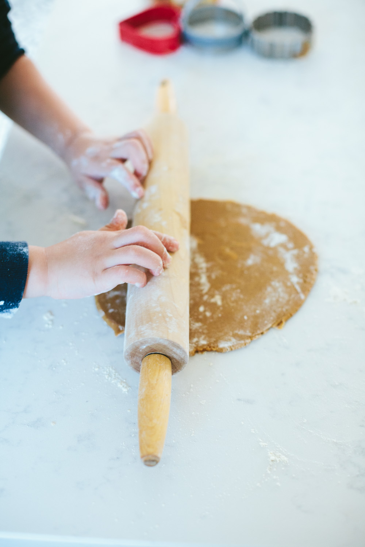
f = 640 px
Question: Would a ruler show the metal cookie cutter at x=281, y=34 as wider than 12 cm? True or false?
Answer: False.

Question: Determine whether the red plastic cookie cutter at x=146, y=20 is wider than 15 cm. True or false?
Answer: False.

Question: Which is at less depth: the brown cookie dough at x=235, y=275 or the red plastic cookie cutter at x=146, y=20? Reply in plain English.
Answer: Looking at the brown cookie dough at x=235, y=275 and the red plastic cookie cutter at x=146, y=20, what sits nearer the lens is the brown cookie dough.

